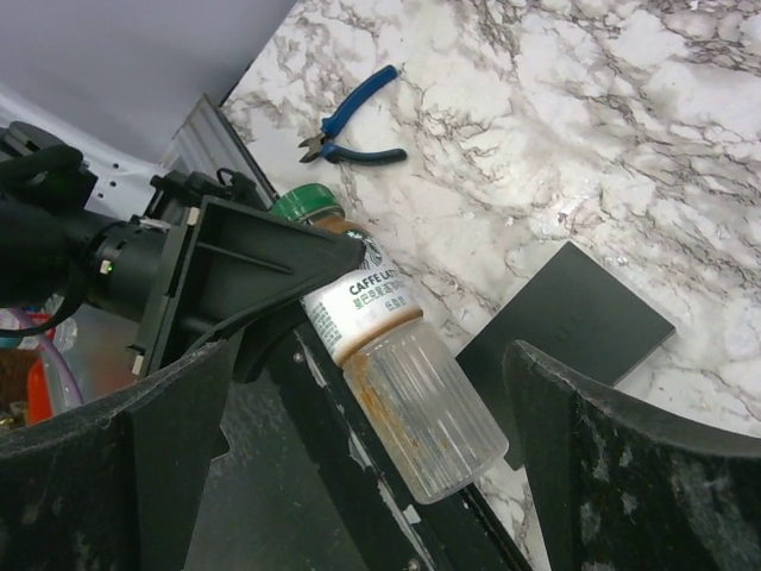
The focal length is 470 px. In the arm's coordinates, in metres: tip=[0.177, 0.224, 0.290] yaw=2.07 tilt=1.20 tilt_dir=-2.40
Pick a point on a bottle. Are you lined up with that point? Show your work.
Bottle: pixel (442, 439)
Spot straight below the gripper: (470, 369)
Offset right in the picture ≈ -0.009 m
Offset up in the picture ≈ -0.031 m
Picture right, in the arm's axes = (cos(yaw), sin(yaw)) = (cos(2.07), sin(2.07)) = (-0.479, 0.878)
Picture up, in the arm's axes = (-sin(yaw), cos(yaw)) = (-0.878, -0.479)
Move = offset right × picture right + offset up × picture up = -0.009 × (-0.479, 0.878) + (-0.031) × (-0.878, -0.479) = (0.032, 0.007) m
Target = tip + move = (0.177, 0.224) + (0.032, 0.007) = (0.209, 0.231) m
Length of the move = √(0.032² + 0.007²) = 0.033 m
Lined up (within 0.02 m)? 0.033 ≥ 0.02, so no
